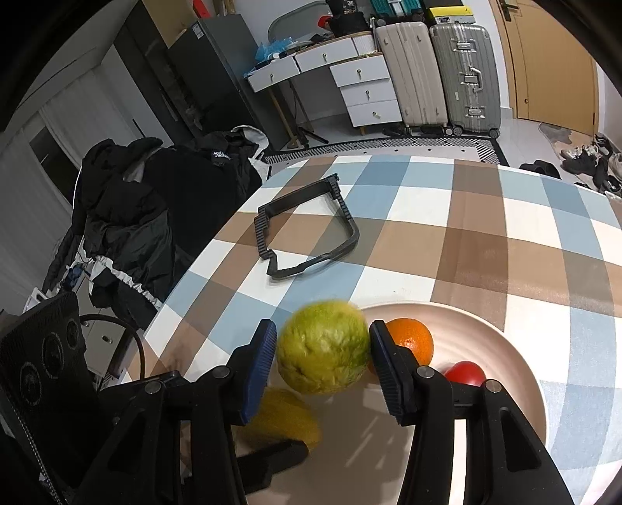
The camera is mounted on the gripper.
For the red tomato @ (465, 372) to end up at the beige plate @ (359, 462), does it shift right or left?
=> left
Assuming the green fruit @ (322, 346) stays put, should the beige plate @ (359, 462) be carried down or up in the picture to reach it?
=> up
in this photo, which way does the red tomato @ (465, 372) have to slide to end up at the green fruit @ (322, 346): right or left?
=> left
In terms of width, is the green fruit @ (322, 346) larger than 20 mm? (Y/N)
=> Y
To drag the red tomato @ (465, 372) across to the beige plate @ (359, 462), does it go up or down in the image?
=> down
